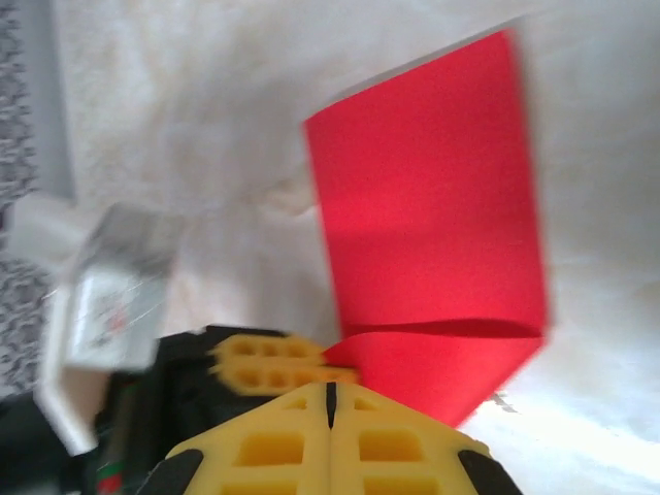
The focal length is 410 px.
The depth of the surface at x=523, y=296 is 13.0cm.
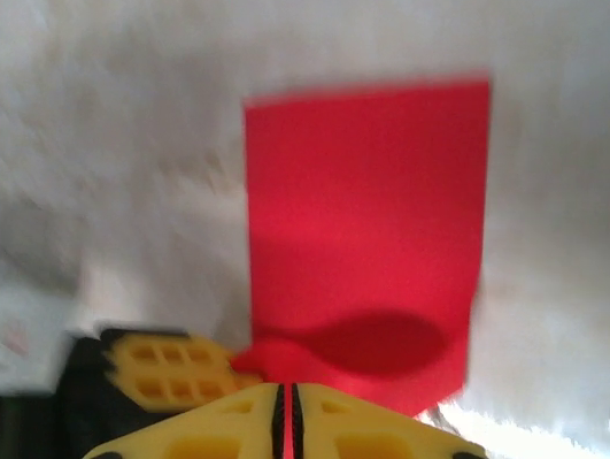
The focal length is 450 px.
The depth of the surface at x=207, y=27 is 20.6cm.
